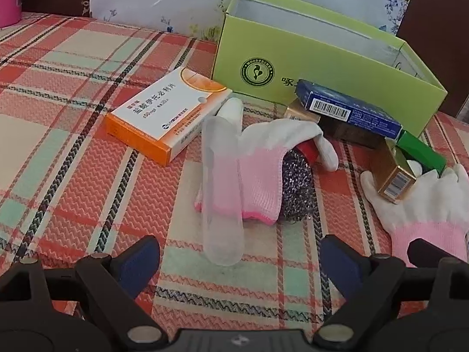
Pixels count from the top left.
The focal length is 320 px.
Pushing it away from the image centre, which direction does the open light-green box at (313, 57) go: left or right?
(A) right (B) left

A

Where would you grab the green packet at (420, 153), its right or left side, to pull it in toward the middle of the image?
(A) right (B) left

B

